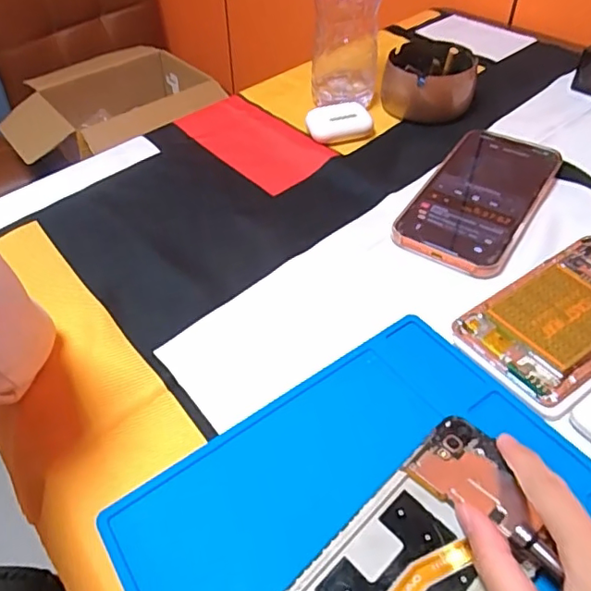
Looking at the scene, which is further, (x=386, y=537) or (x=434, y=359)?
(x=434, y=359)

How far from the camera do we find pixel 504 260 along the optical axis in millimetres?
401

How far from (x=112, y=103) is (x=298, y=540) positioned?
96.9cm

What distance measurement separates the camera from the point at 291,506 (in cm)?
30.7

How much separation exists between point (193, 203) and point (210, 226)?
35 mm

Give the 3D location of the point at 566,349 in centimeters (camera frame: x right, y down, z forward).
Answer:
(15.6, 2.9, 34.5)

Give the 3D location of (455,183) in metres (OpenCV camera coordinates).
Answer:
(0.127, -0.093, 0.456)

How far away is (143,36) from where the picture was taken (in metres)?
1.202

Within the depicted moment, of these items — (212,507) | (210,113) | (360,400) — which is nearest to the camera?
(212,507)

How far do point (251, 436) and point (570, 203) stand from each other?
0.320 m

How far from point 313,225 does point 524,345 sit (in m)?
0.174

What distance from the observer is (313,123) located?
0.516 metres

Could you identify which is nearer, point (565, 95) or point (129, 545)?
point (129, 545)

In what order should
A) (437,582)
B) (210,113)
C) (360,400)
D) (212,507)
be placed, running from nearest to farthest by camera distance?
1. (437,582)
2. (212,507)
3. (360,400)
4. (210,113)

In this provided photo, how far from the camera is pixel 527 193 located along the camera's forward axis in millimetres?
446

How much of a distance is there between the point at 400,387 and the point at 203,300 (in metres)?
0.143

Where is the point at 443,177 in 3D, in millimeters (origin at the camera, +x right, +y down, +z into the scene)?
(120, -100, 464)

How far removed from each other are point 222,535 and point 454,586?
112mm

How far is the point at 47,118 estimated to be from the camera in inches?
35.95

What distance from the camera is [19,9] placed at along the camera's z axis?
103.7cm

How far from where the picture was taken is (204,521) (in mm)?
296

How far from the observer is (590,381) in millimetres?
337

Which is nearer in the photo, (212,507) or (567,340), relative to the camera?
(212,507)
